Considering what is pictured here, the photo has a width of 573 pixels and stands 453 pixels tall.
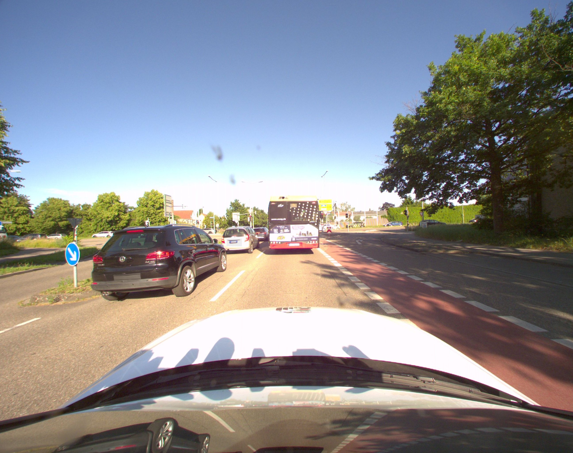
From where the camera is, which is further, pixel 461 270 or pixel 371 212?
pixel 371 212

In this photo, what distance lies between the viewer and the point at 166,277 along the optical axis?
438cm

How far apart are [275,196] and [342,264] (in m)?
4.83

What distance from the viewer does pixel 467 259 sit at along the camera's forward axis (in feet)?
28.6

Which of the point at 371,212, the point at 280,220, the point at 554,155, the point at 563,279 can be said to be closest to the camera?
the point at 563,279

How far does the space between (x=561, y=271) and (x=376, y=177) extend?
35.3 feet

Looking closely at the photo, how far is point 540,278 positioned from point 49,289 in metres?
13.0

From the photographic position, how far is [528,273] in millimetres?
6215

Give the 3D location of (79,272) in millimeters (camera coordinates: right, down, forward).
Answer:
(-8988, 1980, 9122)

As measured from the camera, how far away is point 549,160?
50.2 ft

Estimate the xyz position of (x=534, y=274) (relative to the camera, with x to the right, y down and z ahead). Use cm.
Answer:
(695, 137, 610)

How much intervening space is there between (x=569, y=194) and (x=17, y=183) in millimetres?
32506

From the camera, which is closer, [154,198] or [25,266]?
[25,266]

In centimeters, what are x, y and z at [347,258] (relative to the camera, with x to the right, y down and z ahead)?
(260, 147, 973)

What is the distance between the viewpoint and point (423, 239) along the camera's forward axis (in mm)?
16289

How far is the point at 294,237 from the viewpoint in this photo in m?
10.7

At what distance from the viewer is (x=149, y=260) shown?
169 inches

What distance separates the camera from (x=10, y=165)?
821 cm

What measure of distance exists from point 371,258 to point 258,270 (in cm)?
530

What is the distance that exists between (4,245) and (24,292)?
964 inches

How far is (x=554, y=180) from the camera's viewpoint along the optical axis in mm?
14288

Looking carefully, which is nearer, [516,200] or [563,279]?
[563,279]

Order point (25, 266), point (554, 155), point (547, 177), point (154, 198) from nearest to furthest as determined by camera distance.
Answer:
point (25, 266) → point (554, 155) → point (547, 177) → point (154, 198)
